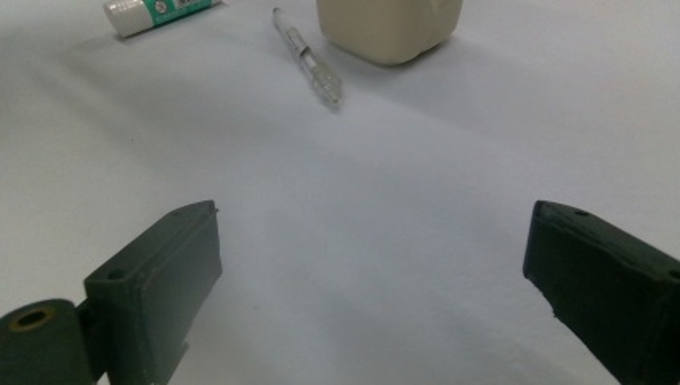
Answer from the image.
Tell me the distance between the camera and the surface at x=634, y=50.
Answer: 9.2 in
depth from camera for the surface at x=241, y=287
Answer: 5.3 in
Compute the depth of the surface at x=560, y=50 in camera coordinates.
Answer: 9.4 in
